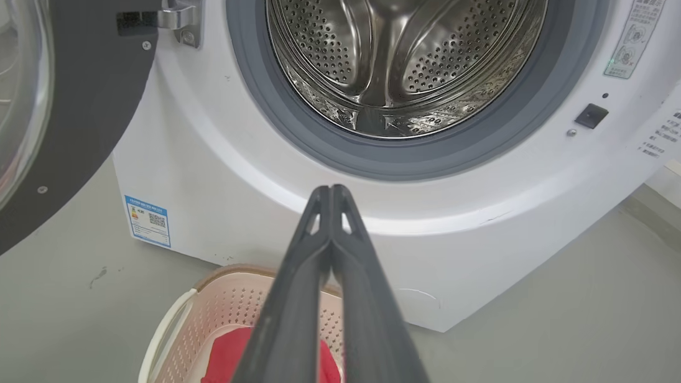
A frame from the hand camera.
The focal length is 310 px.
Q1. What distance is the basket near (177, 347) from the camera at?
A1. 0.377 meters

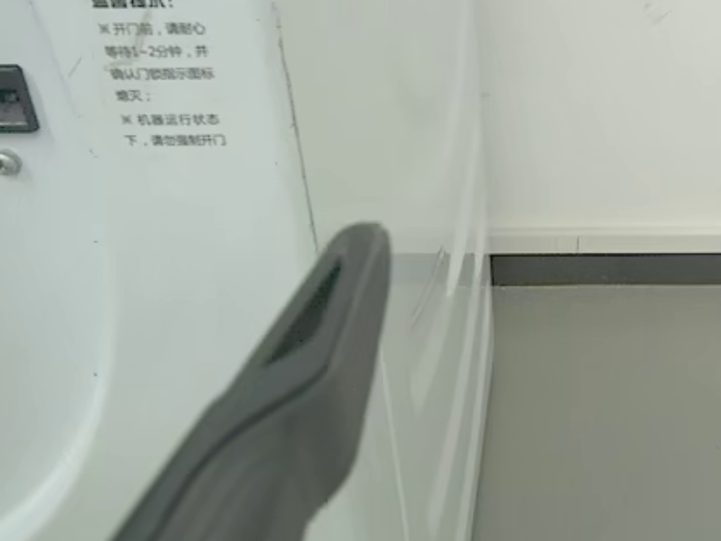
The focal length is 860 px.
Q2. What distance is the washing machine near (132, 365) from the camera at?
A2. 0.320 meters

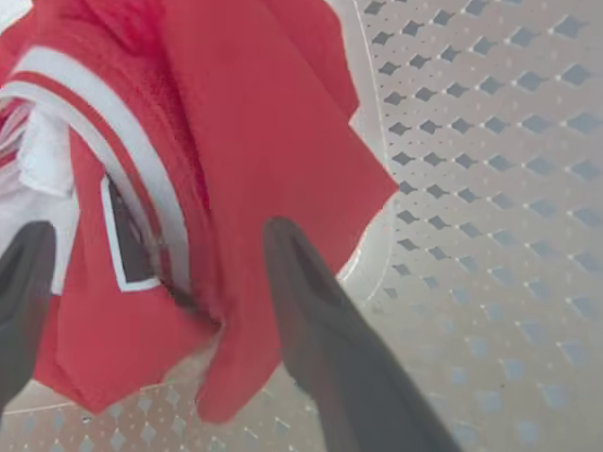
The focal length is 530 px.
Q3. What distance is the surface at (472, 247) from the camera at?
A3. 0.221 meters

